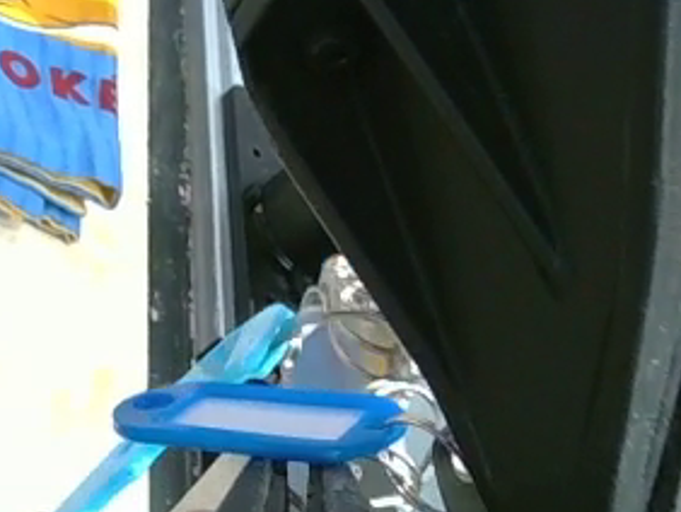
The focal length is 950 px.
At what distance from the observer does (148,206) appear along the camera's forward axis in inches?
18.90

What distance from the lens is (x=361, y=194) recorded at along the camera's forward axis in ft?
0.397

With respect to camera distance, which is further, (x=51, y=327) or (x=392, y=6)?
(x=51, y=327)

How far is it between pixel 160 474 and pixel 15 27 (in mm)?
206

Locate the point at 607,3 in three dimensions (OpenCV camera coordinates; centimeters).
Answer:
(2.5, -2.3, 9.2)

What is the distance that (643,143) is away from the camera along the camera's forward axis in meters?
0.089

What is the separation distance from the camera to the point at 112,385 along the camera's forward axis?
375 millimetres

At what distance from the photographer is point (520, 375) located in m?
0.105

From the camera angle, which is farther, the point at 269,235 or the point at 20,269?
the point at 269,235

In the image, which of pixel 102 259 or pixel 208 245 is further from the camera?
pixel 208 245

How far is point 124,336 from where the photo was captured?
0.394 meters

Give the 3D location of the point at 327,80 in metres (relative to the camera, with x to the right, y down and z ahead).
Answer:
(-0.002, -0.022, 0.124)

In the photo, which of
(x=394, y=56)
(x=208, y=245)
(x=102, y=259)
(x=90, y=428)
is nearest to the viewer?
(x=394, y=56)

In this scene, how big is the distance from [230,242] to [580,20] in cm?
39.6

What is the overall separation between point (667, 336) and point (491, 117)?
3.0 centimetres

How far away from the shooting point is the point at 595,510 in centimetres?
9.8

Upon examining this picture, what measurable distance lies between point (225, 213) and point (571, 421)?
1.325ft

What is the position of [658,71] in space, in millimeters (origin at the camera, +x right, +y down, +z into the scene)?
(28, -16, 86)

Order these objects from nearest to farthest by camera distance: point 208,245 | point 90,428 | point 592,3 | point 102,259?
point 592,3
point 90,428
point 102,259
point 208,245

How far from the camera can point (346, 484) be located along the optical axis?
123 millimetres

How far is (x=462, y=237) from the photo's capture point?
111 millimetres
